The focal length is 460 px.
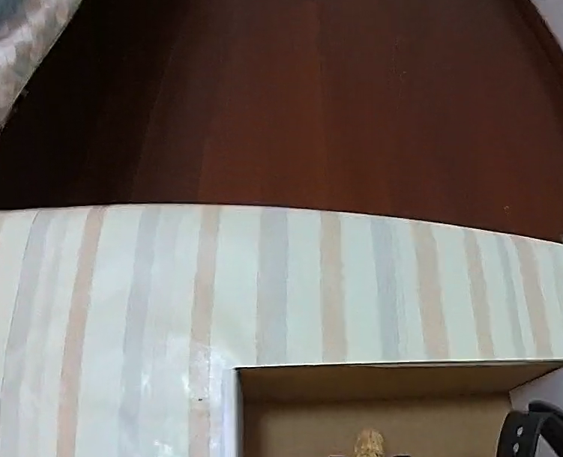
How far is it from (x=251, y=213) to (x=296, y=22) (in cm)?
107.0

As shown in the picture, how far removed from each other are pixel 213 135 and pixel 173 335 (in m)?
0.74

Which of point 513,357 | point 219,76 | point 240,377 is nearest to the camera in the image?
point 240,377

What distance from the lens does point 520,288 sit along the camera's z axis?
0.981ft

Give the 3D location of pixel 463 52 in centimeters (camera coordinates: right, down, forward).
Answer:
(50.1, -55.5, 123.2)

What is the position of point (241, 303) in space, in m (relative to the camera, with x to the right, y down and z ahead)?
(-0.025, 0.045, 0.281)

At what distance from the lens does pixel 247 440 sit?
9.17 inches

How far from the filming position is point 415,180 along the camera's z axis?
934 millimetres

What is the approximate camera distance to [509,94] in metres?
1.15

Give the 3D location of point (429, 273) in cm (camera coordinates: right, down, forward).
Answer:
(10.0, 2.9, 30.0)

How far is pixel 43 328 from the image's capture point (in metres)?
0.27

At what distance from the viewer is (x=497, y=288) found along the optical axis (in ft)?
0.98

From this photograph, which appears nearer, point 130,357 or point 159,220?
point 130,357

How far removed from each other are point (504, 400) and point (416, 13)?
136.3cm

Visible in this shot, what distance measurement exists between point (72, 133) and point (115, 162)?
0.16 meters

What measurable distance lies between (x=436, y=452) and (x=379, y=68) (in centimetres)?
106.1

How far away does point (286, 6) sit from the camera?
1.26 meters

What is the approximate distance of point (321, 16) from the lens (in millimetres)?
1245

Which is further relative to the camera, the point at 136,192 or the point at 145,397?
the point at 136,192

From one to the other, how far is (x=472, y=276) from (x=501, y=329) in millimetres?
43

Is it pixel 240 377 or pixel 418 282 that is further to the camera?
pixel 418 282

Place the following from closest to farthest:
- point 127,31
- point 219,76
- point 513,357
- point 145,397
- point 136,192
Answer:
point 145,397 < point 513,357 < point 136,192 < point 219,76 < point 127,31

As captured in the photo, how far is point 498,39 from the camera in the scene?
1.31 m
